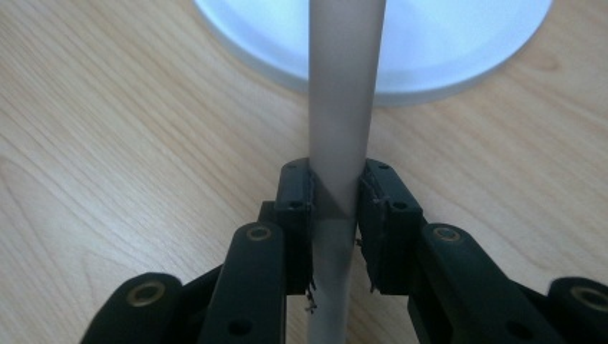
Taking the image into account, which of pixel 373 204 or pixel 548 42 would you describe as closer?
pixel 373 204

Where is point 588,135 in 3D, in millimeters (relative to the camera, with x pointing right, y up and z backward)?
(141, 18, -153)

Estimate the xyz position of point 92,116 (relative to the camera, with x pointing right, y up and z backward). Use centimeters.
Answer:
(-9.9, 2.6, -14.5)

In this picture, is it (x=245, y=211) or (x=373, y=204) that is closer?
(x=373, y=204)

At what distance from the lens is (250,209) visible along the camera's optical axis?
0.136 m

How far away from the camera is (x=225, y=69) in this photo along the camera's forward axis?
155mm

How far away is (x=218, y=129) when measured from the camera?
14.6cm

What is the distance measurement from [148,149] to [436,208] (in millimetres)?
133

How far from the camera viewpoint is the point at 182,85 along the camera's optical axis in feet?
0.499

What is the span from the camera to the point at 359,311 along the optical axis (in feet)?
0.412

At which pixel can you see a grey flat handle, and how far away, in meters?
[343, 108], 0.077 meters

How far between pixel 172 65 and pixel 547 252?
0.195 metres

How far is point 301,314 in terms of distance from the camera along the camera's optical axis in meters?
0.106

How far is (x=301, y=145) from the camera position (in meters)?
0.146

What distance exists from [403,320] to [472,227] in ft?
0.168

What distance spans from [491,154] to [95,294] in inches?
7.25

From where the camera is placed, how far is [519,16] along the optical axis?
15.7 centimetres
